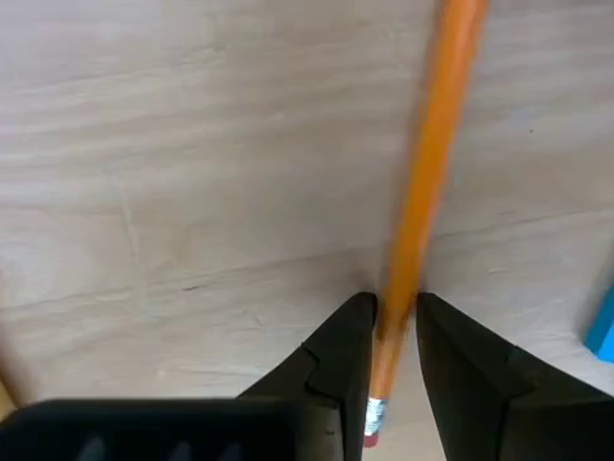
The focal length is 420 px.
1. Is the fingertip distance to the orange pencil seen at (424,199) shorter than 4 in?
Yes.
